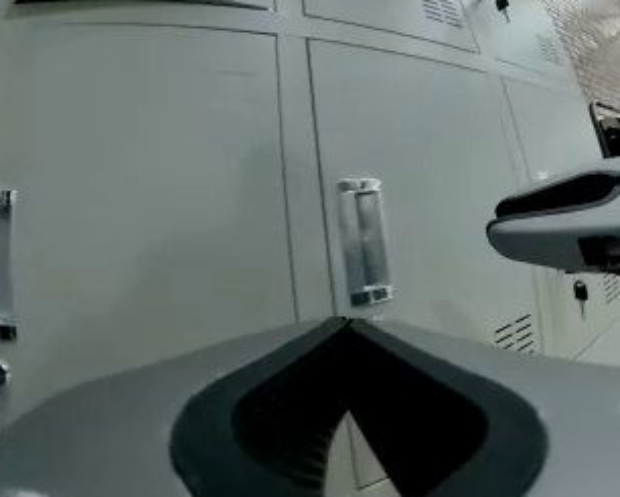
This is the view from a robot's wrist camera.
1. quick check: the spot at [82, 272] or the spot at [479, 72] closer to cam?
spot at [82, 272]
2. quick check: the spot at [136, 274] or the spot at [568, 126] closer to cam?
spot at [136, 274]
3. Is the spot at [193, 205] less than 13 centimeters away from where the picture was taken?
no
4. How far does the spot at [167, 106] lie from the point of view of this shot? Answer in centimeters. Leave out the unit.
21.0
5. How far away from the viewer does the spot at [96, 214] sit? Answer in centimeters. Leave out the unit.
19.6
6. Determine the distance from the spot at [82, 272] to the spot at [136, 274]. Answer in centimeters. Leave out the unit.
3.9
